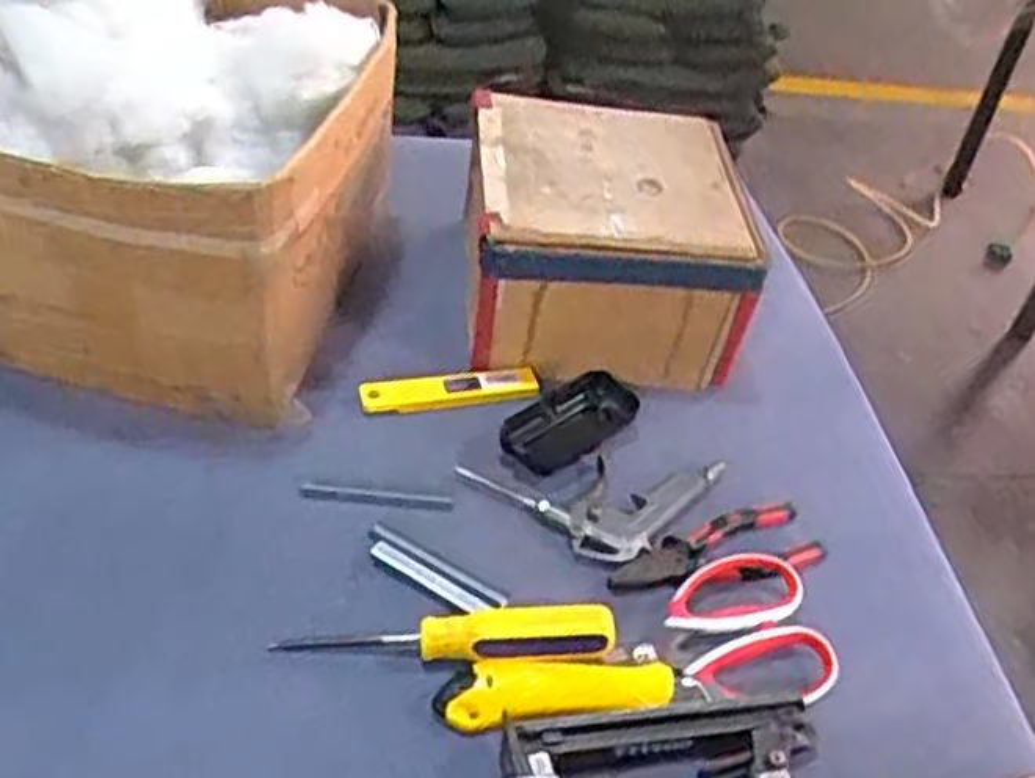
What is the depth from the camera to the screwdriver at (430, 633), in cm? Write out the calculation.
Opposite edges: (273, 644), (618, 631)
Actual size across the line of sight ≈ 20.0 cm
Size in pixels = √((618 - 273)² + (644 - 631)²) = 345 px
Focal length ≈ 1020 px
Depth = focal length · actual size / size in pixels = 1020 · 20.0 / 345 = 59.1 cm
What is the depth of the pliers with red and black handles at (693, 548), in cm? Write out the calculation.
Opposite edges: (607, 578), (823, 548)
Actual size across the line of sight ≈ 14.5 cm
Size in pixels = √((823 - 607)² + (578 - 548)²) = 218 px
Depth = focal length · actual size / size in pixels = 1020 · 14.5 / 218 = 67.8 cm
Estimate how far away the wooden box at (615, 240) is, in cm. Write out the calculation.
Opposite edges: (466, 251), (767, 251)
Actual size across the line of sight ≈ 24.2 cm
Size in pixels = 767 - 466 = 301 px
Depth = focal length · actual size / size in pixels = 1020 · 24.2 / 301 = 82.0 cm
